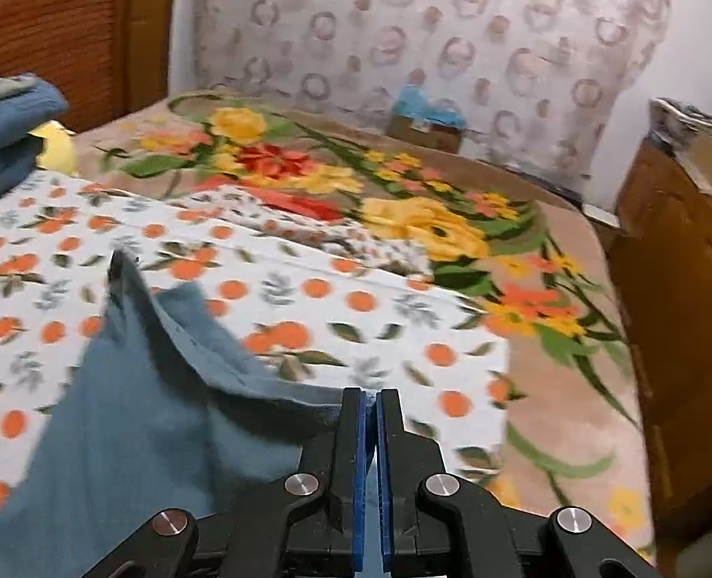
Which of the spot at (424, 35) and the spot at (193, 535) is at the greater distance from the camera? Answer in JSON.
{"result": "spot at (424, 35)"}
How far off is the spot at (456, 40) from whoever took this picture? In cm, please. Answer in JSON.
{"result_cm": 170}
From where the camera stands, is the spot at (211, 527) or the spot at (648, 193) closer? Answer in JSON.
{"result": "spot at (211, 527)"}
I'd like the distance from the camera to the spot at (472, 69). In cm, please. Answer in JSON.
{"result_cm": 176}
How far back from the lens is the spot at (459, 97)? In cm, please. Answer in JSON.
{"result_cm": 185}
